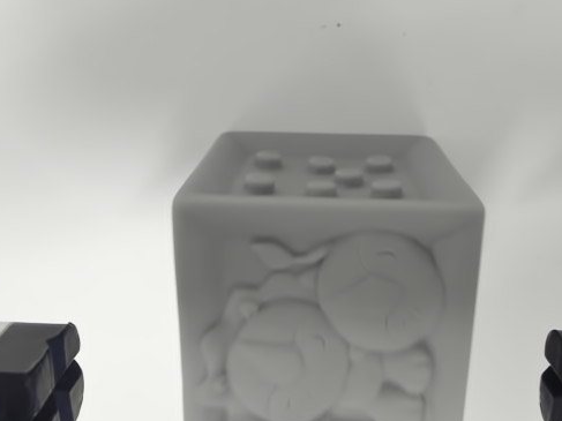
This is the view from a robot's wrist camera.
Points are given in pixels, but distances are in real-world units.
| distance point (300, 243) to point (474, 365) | 0.087 m |
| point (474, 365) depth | 0.165 m |
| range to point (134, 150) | 0.151 m |
